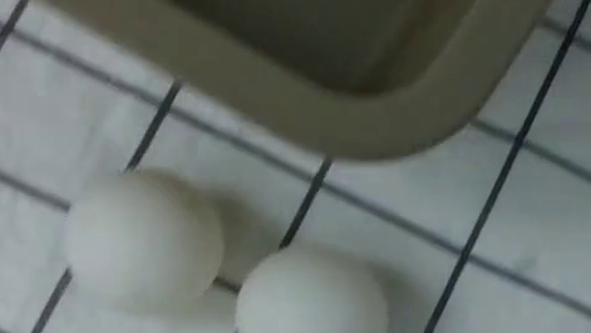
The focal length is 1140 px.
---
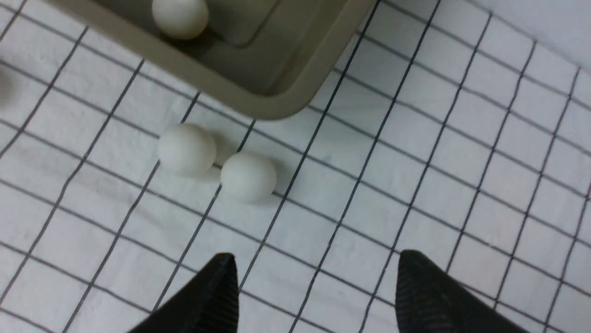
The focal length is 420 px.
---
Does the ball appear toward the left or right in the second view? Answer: Left.
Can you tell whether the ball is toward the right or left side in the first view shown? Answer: Left.
